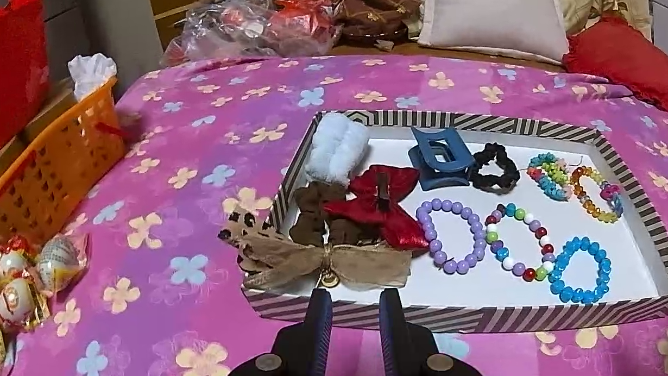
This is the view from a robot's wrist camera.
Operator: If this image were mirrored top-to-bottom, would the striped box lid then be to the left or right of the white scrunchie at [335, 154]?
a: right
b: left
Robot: a
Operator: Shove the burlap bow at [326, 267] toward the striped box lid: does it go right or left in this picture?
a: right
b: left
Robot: a
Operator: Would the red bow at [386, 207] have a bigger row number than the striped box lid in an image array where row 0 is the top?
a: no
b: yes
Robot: a
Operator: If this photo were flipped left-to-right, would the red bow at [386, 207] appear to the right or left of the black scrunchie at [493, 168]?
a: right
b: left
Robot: a
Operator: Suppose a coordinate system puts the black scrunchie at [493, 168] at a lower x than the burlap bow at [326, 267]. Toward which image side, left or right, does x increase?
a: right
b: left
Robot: b
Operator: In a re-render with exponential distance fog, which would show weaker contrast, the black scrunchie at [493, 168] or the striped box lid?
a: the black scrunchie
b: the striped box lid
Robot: a
